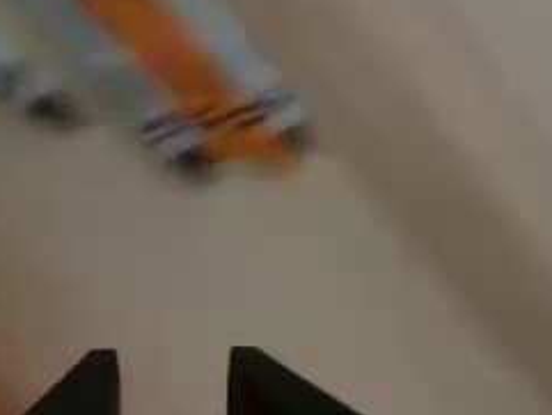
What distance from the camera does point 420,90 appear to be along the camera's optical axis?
8.99 inches

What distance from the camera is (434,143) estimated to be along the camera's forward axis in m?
0.231

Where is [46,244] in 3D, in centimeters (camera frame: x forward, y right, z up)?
(18.8, -6.0, -0.9)

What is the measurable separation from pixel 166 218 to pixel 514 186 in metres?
0.107

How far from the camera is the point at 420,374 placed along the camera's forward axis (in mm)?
234

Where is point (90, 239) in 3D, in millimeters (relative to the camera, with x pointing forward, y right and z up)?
(193, -49, -8)

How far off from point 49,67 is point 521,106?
139mm

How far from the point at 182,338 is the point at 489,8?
12.9 cm

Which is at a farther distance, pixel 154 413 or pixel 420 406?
pixel 420 406

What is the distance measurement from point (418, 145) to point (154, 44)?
3.29 inches

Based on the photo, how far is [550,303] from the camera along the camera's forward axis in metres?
0.251

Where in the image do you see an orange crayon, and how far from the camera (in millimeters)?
(156, 3), 190 millimeters

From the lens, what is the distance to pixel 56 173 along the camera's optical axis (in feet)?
0.617

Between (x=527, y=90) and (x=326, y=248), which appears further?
(x=527, y=90)

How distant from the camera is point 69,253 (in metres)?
0.190

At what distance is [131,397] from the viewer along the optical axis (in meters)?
0.199

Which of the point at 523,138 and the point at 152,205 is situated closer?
the point at 152,205

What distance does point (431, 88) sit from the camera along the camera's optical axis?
0.754 feet
